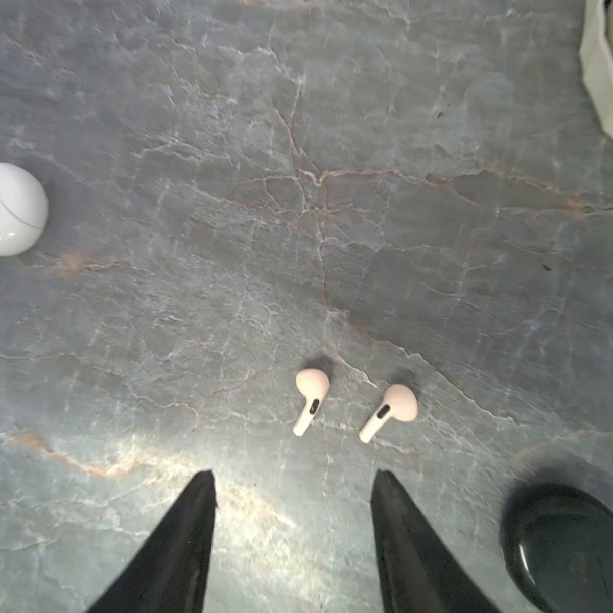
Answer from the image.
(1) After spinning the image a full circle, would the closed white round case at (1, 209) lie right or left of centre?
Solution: left
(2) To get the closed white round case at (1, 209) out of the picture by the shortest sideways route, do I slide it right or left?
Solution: left
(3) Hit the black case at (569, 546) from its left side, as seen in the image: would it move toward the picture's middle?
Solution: no
